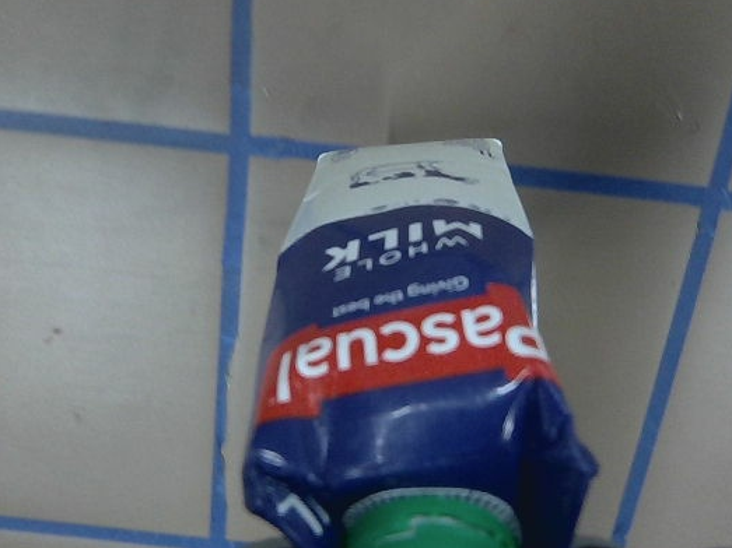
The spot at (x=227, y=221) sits 32.9cm from the camera.
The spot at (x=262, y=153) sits 31.8cm from the camera.
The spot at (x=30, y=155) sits 31.9cm from the camera.
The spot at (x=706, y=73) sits 30.4cm from the camera.
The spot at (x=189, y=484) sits 37.8cm from the camera.
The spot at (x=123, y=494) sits 38.1cm from the camera.
